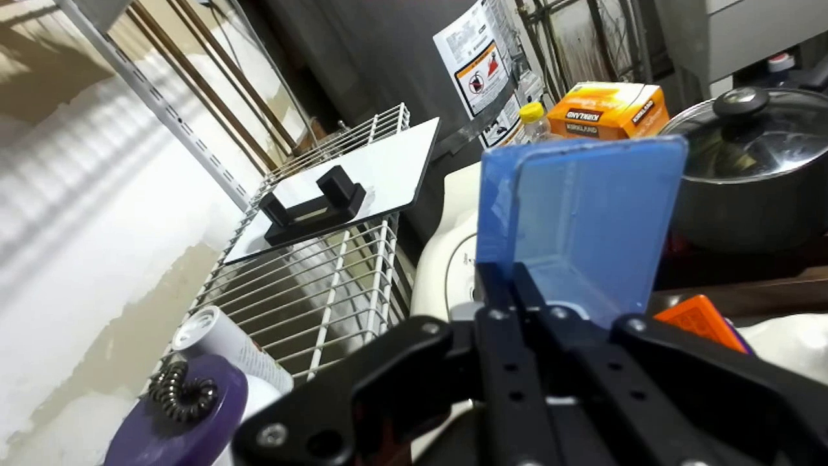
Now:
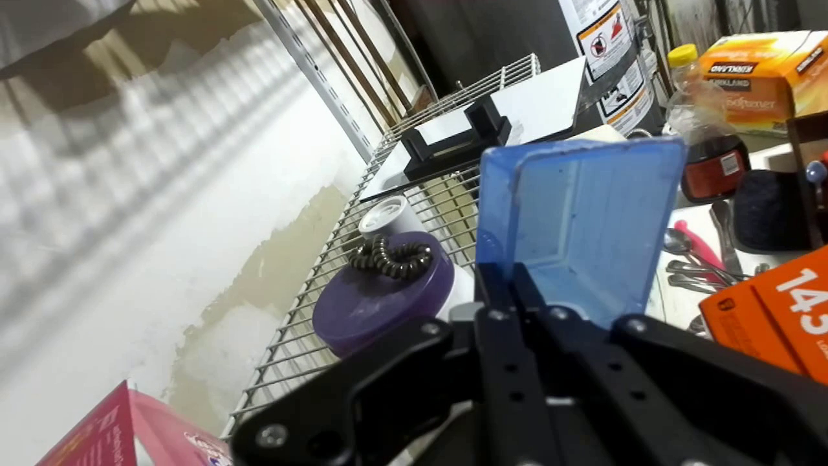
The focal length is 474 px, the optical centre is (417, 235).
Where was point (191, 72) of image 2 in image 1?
[19, 147]
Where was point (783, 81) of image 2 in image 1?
[622, 131]
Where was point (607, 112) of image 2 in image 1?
[488, 144]
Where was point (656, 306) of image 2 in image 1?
hidden
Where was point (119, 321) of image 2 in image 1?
out of view
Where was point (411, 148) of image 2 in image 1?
[270, 214]
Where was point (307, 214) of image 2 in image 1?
[169, 280]
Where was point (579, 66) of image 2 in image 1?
[431, 129]
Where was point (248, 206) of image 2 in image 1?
[93, 285]
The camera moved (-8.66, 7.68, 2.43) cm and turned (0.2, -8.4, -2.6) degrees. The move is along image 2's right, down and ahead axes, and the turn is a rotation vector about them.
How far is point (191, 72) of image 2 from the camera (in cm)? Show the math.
Match in image 1: (19, 147)
Lens distortion: small
Without the rotation = (19, 147) rotated by (-0.2, 8.4, 2.6) degrees = (129, 143)
Disparity in y = 143 − 72 = 71 px
Pixels from centre = 143 − 235 = -92 px
Depth = (focal length × move down − pixels from centre × move ahead) ÷ disparity = (474 × 7.68 − (-92) × 2.43) ÷ 71 = (3640.32 − (-223.56)) ÷ 71 = 3863.88 ÷ 71 = 54.4 cm
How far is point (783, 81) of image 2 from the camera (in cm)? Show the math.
Match in image 1: (622, 131)
Lens distortion: small
Without the rotation = (622, 131) rotated by (-0.2, 8.4, 2.6) degrees = (716, 136)
Disparity in x = 716 − 783 = -67 px
Pixels from centre = 716 − 417 = 299 px
Depth = (focal length × move right − pixels from centre × move ahead) ÷ disparity = (474 × (-8.66) − 299 × 2.43) ÷ (-67) = (-4104.84 − 726.57) ÷ (-67) = -4831.41 ÷ (-67) = 72.1 cm
